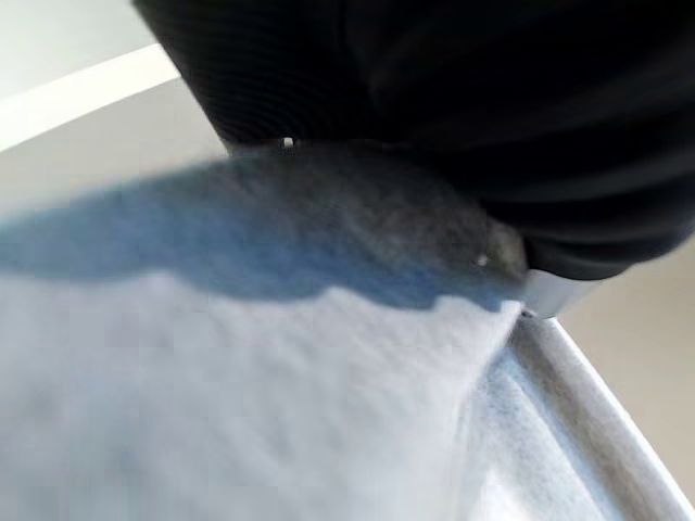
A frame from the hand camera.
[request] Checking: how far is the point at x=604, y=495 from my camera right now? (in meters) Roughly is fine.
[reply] approximately 0.11 meters
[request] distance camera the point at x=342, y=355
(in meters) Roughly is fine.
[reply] approximately 0.07 meters
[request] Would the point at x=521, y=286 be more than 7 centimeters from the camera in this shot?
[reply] yes
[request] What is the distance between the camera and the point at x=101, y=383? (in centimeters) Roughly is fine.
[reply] approximately 6 centimeters
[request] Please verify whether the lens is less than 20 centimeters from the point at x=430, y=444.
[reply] yes
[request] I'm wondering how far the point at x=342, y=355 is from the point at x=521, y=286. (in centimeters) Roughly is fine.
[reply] approximately 5 centimeters
